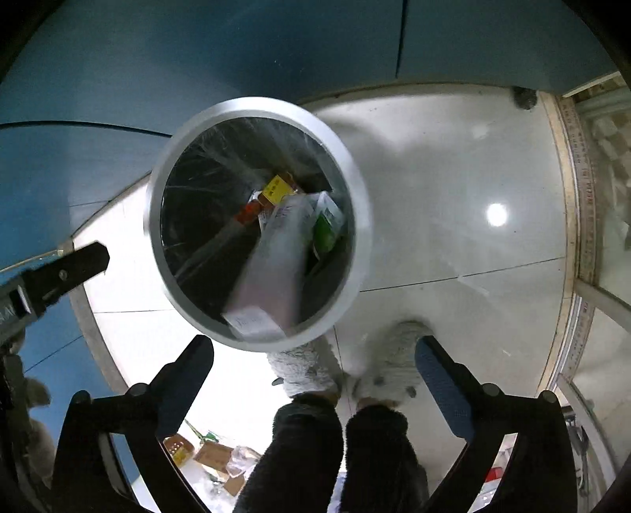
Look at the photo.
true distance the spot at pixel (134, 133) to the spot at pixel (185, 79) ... 13 cm
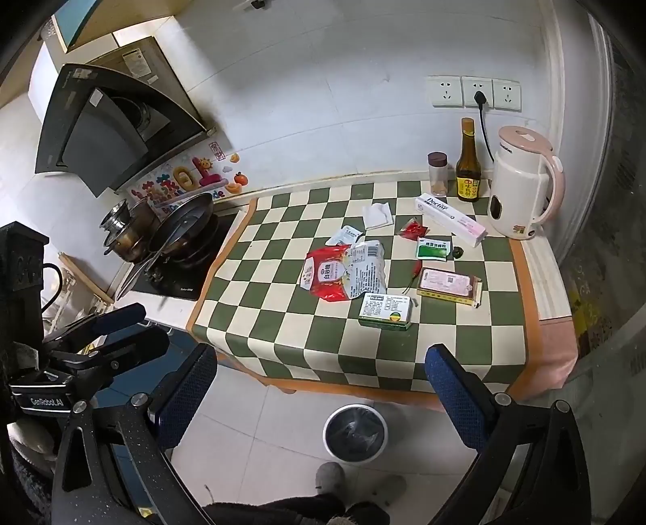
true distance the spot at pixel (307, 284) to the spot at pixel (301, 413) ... 86 cm
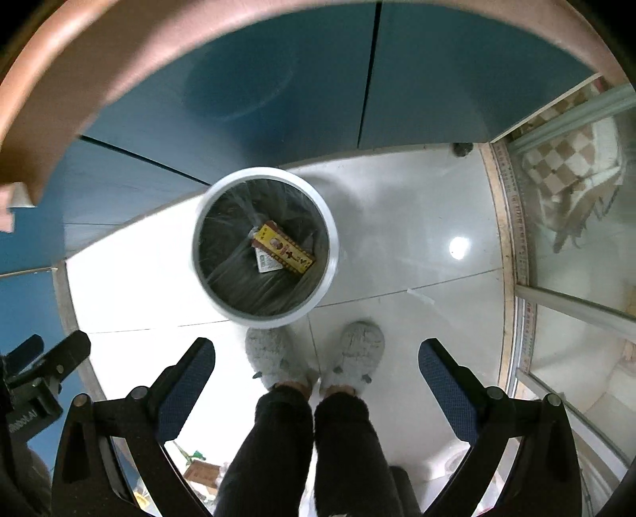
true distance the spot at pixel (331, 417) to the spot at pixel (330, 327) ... 23 cm
